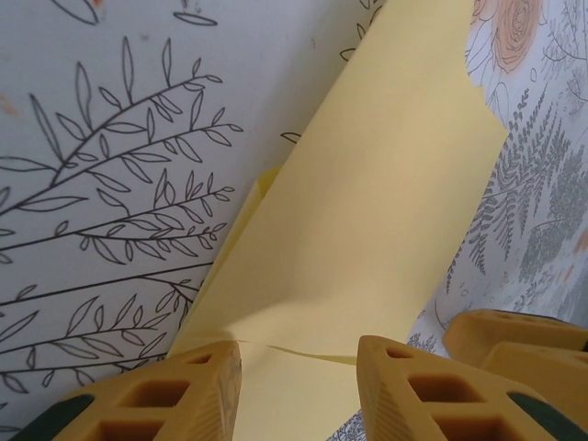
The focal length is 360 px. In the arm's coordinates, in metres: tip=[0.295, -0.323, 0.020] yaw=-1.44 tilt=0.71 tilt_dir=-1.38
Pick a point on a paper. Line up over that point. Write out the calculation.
Paper: pixel (329, 265)
Spot straight below the gripper: (274, 336)
Error right in the picture ≈ 0.022 m
Error up in the picture ≈ 0.013 m
Picture right, in the arm's axes = (cos(yaw), sin(yaw)) = (cos(-1.44), sin(-1.44)) = (0.130, -0.991)
Picture up, in the arm's axes = (-sin(yaw), cos(yaw)) = (0.991, 0.130)
Move = error right × picture right + error up × picture up = 0.022 × (0.130, -0.991) + 0.013 × (0.991, 0.130) = (0.016, -0.020) m
New position = tip + move = (0.295, -0.323) + (0.016, -0.020) = (0.311, -0.343) m
Length of the move = √(0.016² + (-0.020)²) = 0.026 m
Lined up to begin with (within 0.02 m)? 0.026 ≥ 0.02, so no
